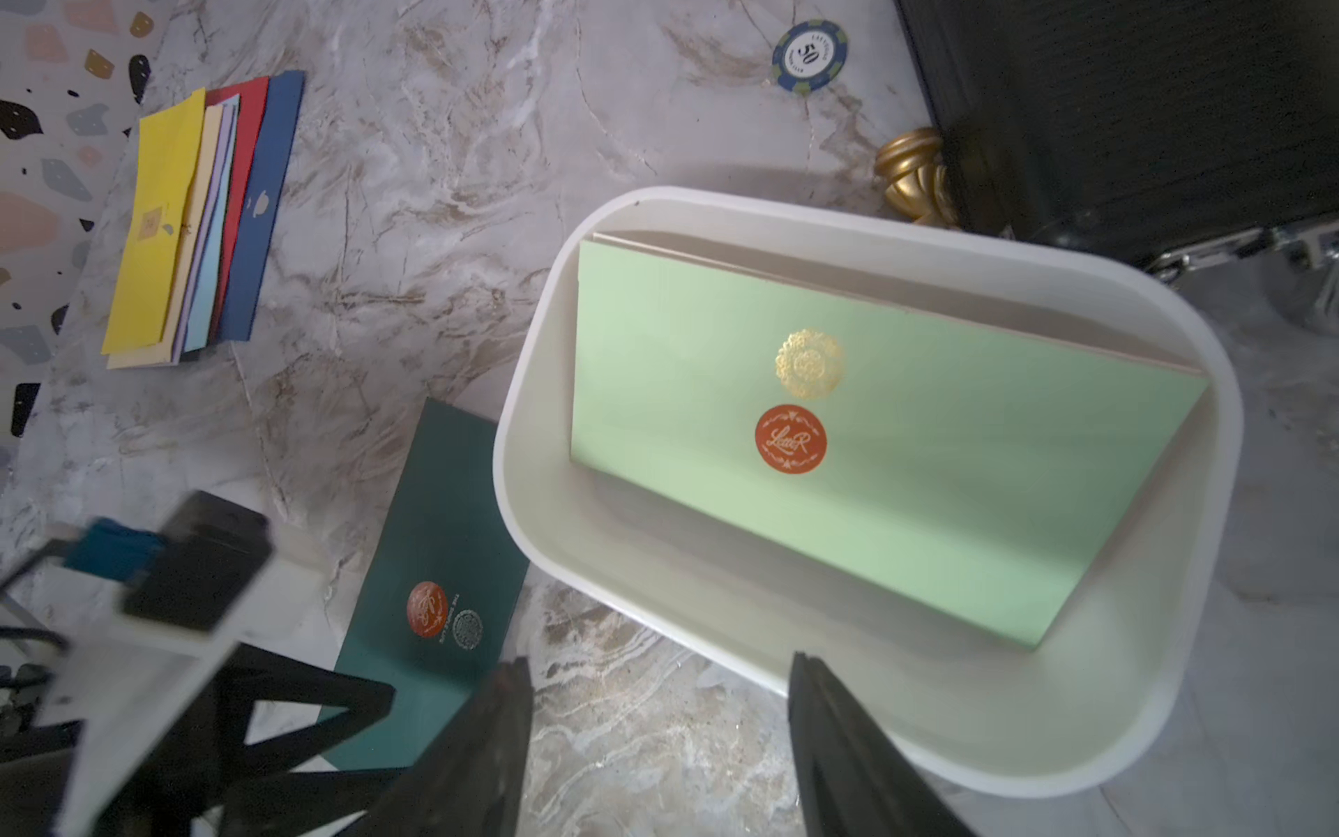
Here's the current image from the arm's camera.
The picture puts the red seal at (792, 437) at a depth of 7.8 in.
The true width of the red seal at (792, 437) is 1.2 in.
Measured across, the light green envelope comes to 4.2 in.
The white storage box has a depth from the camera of 6.3 in.
